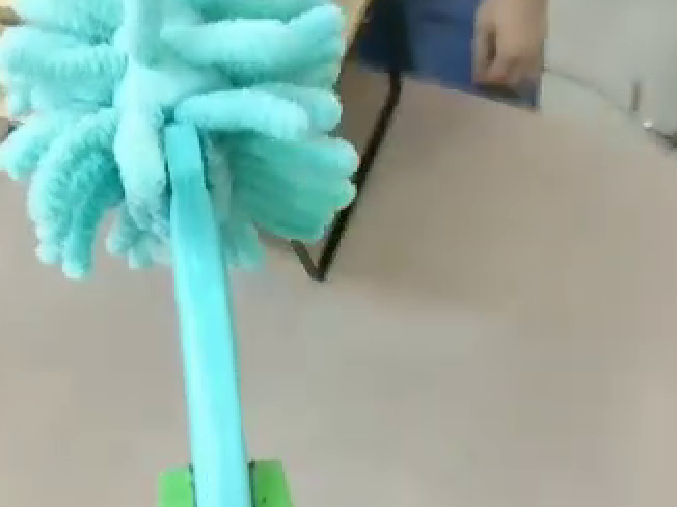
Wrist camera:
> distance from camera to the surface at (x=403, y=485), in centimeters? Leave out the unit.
57.0
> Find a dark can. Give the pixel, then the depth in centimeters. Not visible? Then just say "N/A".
N/A
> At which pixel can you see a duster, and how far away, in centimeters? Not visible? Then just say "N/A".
(x=169, y=23), 14.6 cm
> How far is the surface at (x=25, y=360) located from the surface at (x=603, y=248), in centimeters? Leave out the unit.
53.7
